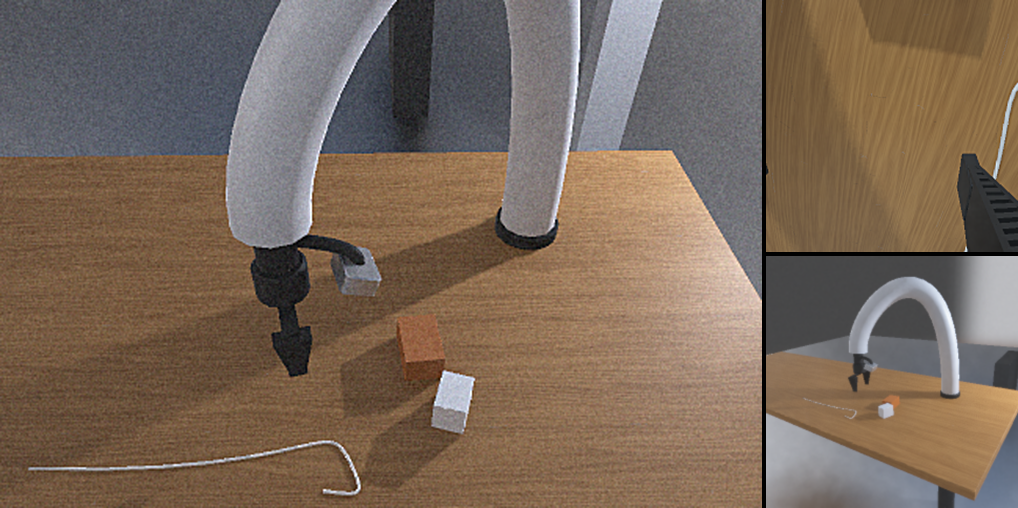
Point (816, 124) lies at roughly eighteen centimetres from the camera.
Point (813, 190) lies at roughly twenty-one centimetres from the camera.
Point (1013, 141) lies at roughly eighteen centimetres from the camera.
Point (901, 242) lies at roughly twenty-three centimetres from the camera.
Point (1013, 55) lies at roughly fifteen centimetres from the camera.
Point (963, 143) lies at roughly eighteen centimetres from the camera.
